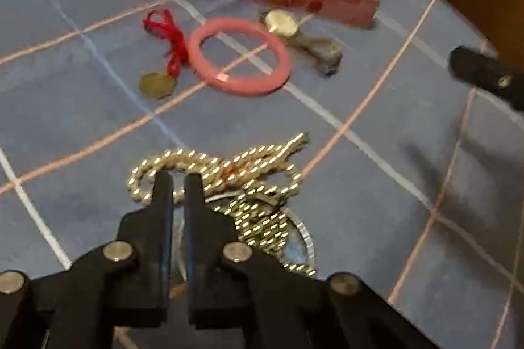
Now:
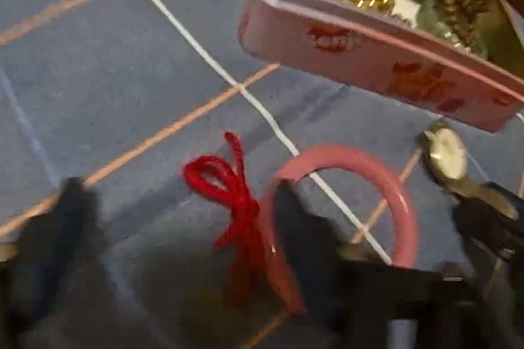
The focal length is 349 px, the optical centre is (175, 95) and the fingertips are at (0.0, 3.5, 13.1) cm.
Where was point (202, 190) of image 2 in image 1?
[153, 31]
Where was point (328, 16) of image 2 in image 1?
out of view
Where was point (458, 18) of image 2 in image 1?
out of view
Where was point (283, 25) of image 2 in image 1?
out of view
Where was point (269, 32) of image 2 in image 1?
out of view
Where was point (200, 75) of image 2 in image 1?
out of view
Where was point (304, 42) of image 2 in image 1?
out of view
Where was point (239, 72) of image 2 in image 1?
out of view
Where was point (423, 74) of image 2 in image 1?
out of view
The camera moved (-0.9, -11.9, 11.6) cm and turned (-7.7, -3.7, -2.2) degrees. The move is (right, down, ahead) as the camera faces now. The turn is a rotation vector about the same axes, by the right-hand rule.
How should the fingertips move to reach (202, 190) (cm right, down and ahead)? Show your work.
Match in image 1: (153, 31)
Lens distortion: small
Without the rotation = (153, 31) rotated by (7.7, 3.7, 2.2) degrees = (179, -19)
Parallax in y = -19 - 190 = -209 px
Pixels from centre = -19 - 95 = -114 px
Depth = (focal length * move down - pixels from centre * move ahead) / parallax = (349 * (-11.9) - (-114) * 11.6) / (-209) = (-4153.1 - (-1322.4)) / (-209) = -2830.7 / (-209) = 13.5 cm
Right of the camera = (x - centre x) * depth / focal length = (202 - 175) * 13.5 / 349 = 1.0 cm
Down from the camera = (y - centre y) * depth / focal length = (190 - 95) * 13.5 / 349 = 3.7 cm
Offset = (right, down, depth) - fingertips = (1.0, 3.7, 13.5) - (0.0, 3.5, 13.1) = (1.0, 0.2, 0.4) cm
Between the fingers? yes
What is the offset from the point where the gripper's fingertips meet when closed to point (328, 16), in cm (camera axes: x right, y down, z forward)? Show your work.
Match in image 1: out of view, so can't triangulate
Depth by eye ~ 14.2 cm
Right of the camera ~ 6.8 cm
Down from the camera ~ -3.6 cm
Offset = (right, down, depth) - fingertips = (6.8, -3.6, 14.2) - (0.0, 3.5, 13.1) = (6.8, -7.1, 1.1) cm
Between the fingers? no
